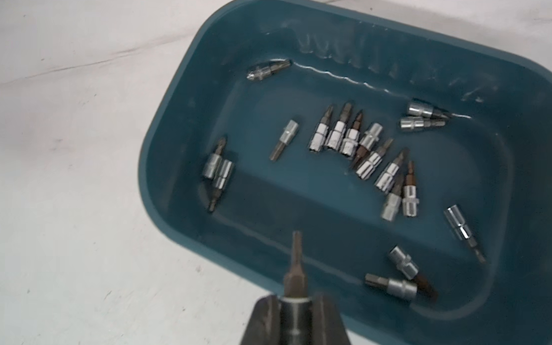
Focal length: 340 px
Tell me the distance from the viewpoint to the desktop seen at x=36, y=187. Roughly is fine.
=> 12 inches
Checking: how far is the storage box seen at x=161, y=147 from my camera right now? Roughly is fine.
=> 9 inches
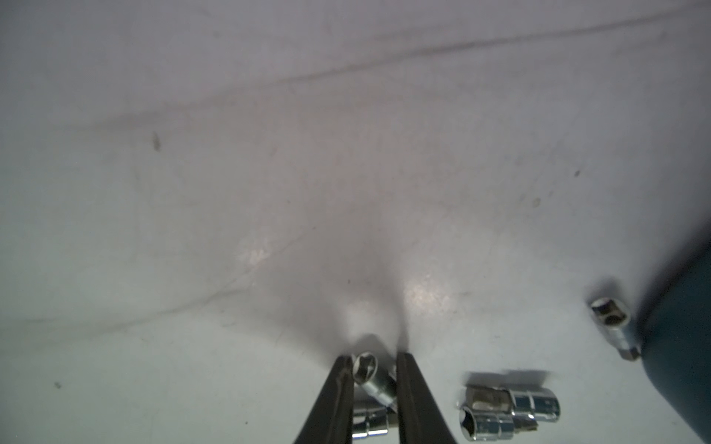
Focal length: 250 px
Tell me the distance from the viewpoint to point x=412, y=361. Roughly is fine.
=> 3 inches
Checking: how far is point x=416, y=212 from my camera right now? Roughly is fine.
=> 3 inches
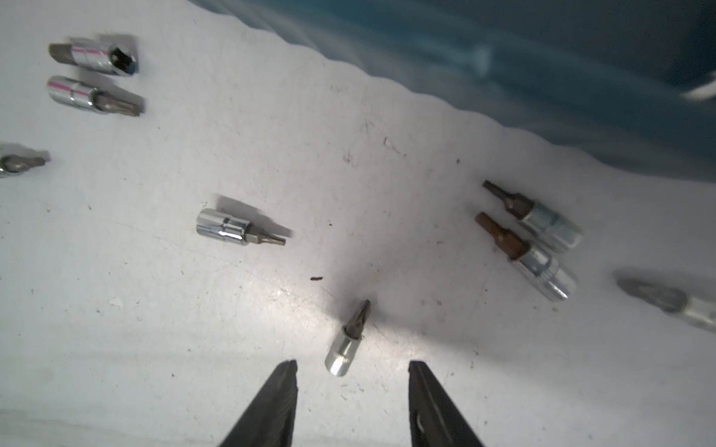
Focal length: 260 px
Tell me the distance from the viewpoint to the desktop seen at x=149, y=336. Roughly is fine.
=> 5 inches
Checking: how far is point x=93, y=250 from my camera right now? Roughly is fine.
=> 5 inches
